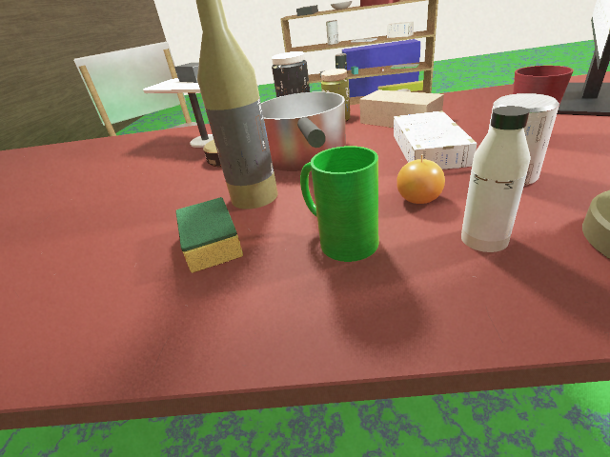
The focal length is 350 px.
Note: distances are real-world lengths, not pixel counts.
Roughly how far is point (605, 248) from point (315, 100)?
0.53 meters

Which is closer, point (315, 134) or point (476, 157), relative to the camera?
point (476, 157)

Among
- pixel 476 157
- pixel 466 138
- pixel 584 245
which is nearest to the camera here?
pixel 476 157

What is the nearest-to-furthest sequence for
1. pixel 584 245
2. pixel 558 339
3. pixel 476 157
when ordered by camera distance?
pixel 558 339 < pixel 476 157 < pixel 584 245

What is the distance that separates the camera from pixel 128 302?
0.39 metres

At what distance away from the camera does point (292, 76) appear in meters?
0.77

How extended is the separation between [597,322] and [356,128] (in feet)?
1.90

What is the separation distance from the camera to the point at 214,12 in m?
0.41

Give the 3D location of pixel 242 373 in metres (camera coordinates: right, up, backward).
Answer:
(-0.053, -0.124, -0.295)

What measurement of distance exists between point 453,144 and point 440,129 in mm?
72

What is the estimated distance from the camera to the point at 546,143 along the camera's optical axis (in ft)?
1.48

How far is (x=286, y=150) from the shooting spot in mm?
601

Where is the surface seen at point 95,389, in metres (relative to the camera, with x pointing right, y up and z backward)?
(-0.181, -0.140, -0.299)

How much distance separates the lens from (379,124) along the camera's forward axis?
759 millimetres

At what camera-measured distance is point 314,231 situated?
45.6cm

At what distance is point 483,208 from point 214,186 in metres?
0.43

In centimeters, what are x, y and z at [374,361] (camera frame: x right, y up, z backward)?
(5.8, -11.1, -28.9)

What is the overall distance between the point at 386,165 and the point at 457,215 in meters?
0.18

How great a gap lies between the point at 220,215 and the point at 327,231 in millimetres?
146

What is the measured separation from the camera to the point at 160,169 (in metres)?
0.71

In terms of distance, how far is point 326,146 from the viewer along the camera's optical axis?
605mm

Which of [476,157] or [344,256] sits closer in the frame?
[476,157]

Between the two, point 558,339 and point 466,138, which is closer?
point 558,339
